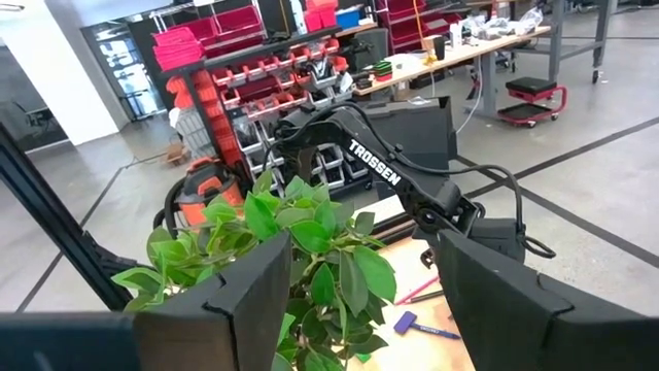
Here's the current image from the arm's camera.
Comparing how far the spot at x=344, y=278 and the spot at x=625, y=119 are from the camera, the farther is the spot at x=625, y=119.
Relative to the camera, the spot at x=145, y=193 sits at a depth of 3.60 m.
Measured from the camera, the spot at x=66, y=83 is 5.03 m away.
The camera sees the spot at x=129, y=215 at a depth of 3.19 m.
